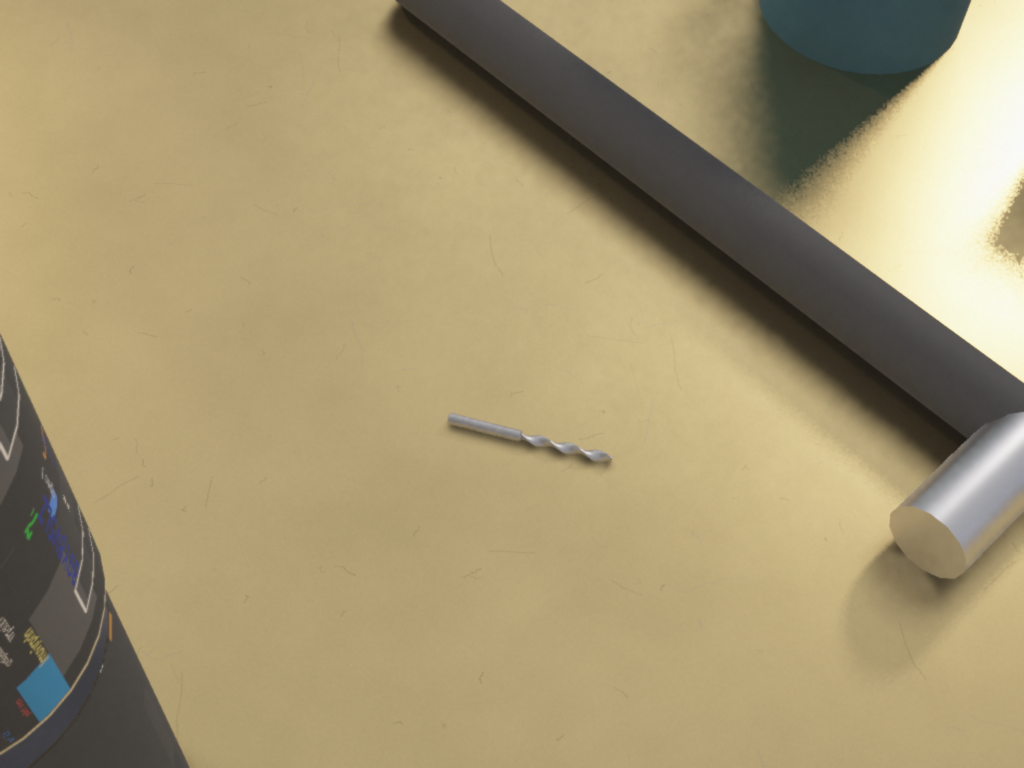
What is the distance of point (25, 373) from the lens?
0.444 metres

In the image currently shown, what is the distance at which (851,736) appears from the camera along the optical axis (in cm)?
38.2

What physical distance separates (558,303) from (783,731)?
163mm

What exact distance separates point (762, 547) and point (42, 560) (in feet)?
0.810

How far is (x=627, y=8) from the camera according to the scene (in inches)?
21.94

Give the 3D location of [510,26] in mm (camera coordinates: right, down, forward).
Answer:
(-1, -134, 511)

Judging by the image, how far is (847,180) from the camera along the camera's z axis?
1.659 feet

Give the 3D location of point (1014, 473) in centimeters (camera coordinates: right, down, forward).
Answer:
(15.0, 2.7, 40.4)

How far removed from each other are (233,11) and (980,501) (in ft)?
1.131

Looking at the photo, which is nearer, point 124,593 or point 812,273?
point 124,593

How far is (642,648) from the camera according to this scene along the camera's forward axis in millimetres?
396

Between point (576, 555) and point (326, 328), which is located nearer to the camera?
point (576, 555)

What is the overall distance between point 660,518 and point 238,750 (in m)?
0.143

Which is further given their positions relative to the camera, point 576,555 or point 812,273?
point 812,273

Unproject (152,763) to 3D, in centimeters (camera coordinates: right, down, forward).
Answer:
(-8.1, 8.6, 30.7)

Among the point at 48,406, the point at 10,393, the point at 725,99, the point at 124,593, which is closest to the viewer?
the point at 10,393

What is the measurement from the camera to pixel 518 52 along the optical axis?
506 mm

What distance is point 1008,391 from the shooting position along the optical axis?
42.1cm

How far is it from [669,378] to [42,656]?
0.259m

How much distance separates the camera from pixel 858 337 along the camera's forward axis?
17.46 inches

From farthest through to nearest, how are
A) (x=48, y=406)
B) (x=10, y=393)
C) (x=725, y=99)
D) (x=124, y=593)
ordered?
(x=725, y=99) → (x=48, y=406) → (x=124, y=593) → (x=10, y=393)

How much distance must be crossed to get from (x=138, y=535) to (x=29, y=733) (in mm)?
168

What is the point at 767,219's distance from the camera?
459mm
